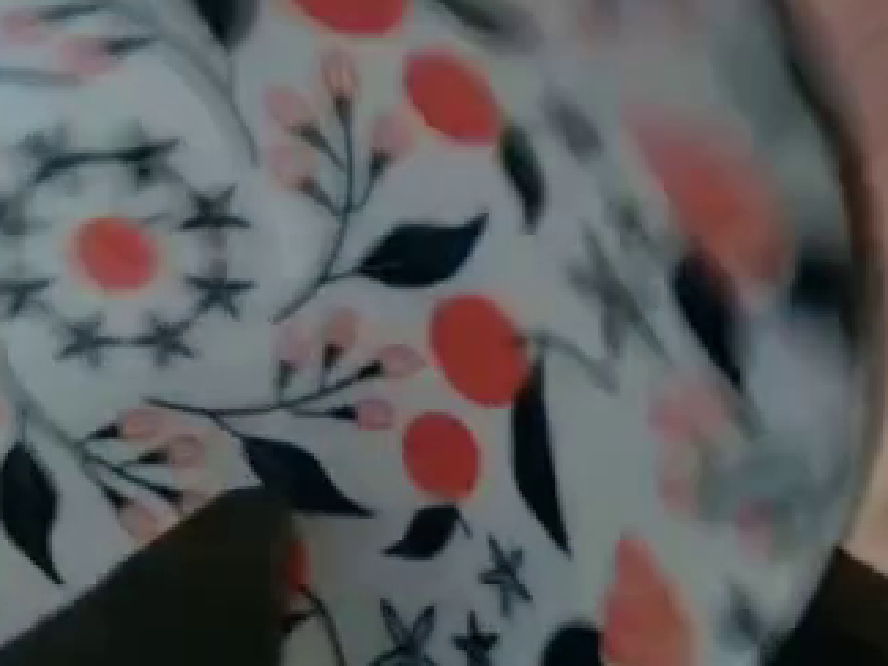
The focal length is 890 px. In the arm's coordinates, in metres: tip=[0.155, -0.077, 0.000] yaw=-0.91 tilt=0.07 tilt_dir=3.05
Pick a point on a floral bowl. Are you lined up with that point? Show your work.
Floral bowl: at (168, 252)
Spot straight below the gripper: (446, 497)
Error right in the image ≈ -0.030 m
Error up in the image ≈ 0.033 m
Image right, in the arm's axes = (cos(yaw), sin(yaw)) = (cos(-0.91), sin(-0.91)) = (0.614, -0.790)
Image up, in the arm's axes = (-sin(yaw), cos(yaw)) = (0.790, 0.614)
Move = error right · image right + error up · image up = -0.030 · (0.614, -0.790) + 0.033 · (0.790, 0.614) = (0.008, 0.044) m
New position = tip + move = (0.155, -0.077) + (0.008, 0.044) = (0.163, -0.033) m
Distance to move = √(0.008² + 0.044²) = 0.045 m
Lined up (within 0.02 m)? 0.045 ≥ 0.02, so no
